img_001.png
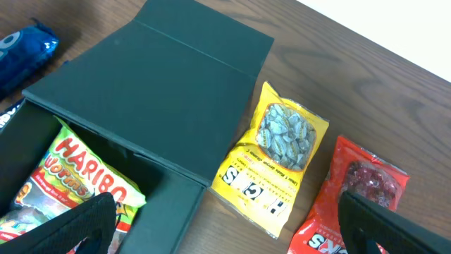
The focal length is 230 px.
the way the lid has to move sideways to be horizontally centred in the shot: right.
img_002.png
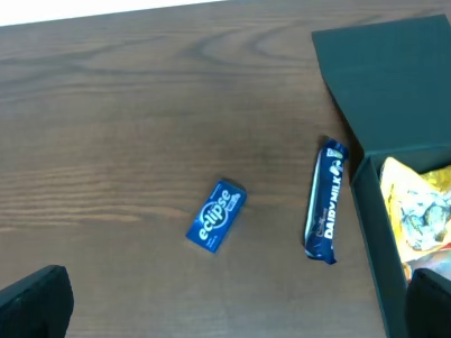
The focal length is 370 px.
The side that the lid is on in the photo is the right.
